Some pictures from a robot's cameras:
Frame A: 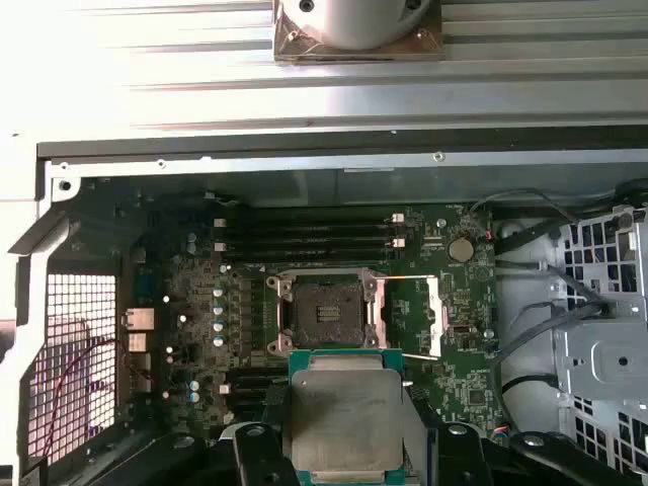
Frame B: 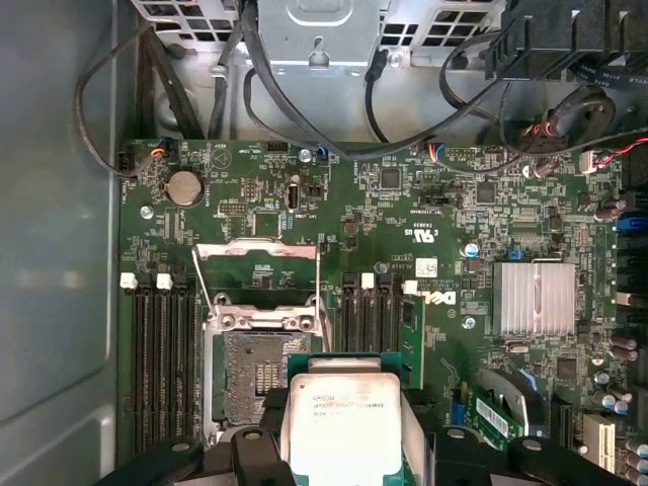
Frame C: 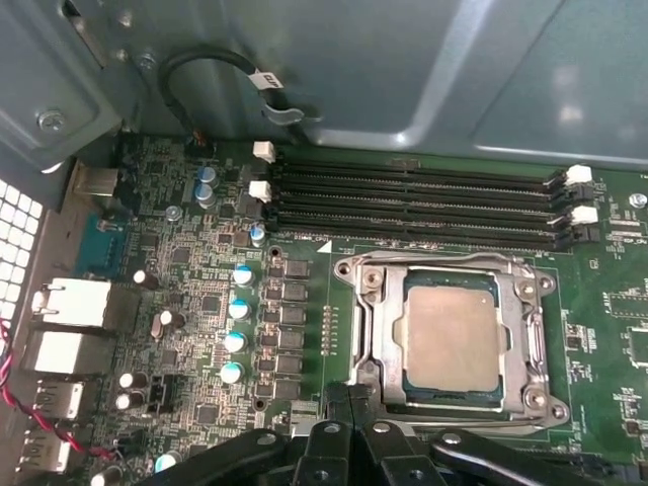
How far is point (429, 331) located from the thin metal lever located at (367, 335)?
2.7 centimeters
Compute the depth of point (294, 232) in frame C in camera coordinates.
18.9 centimeters
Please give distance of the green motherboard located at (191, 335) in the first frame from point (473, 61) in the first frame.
36.0 centimeters
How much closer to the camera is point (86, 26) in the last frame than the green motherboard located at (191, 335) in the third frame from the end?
22.0 centimeters
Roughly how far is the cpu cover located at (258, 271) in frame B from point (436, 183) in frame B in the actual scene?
12.0 centimeters
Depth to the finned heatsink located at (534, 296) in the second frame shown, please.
23.1 centimeters
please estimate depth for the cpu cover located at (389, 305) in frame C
17.4 centimeters
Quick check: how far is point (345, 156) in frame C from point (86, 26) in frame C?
11.8 centimeters
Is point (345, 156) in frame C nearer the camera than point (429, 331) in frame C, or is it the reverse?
point (429, 331) in frame C
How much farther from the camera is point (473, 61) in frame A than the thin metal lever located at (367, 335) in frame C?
20.8 centimeters
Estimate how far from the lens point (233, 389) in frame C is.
16.8 centimeters
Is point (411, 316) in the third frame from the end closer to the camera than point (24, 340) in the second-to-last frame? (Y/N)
N
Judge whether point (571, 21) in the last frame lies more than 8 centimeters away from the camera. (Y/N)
Y
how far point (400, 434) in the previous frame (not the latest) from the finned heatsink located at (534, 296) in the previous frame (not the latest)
13.0 centimeters
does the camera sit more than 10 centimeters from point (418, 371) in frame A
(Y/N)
Y
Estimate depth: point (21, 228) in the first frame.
20.2 centimeters
